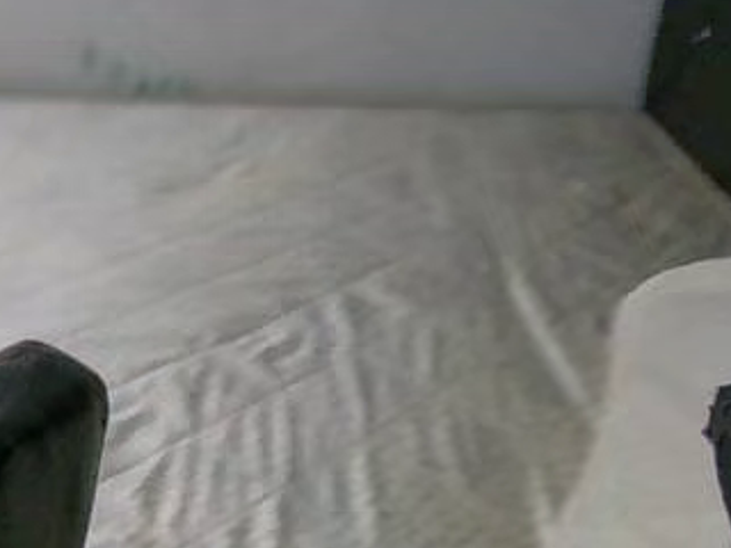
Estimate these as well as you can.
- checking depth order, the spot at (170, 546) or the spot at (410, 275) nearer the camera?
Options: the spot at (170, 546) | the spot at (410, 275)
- the spot at (170, 546)
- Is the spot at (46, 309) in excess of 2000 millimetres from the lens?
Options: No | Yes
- No
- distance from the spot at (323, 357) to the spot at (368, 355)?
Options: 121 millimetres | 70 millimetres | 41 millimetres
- 41 millimetres
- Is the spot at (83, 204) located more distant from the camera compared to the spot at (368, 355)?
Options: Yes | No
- Yes
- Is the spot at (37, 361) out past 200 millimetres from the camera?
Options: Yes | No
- No
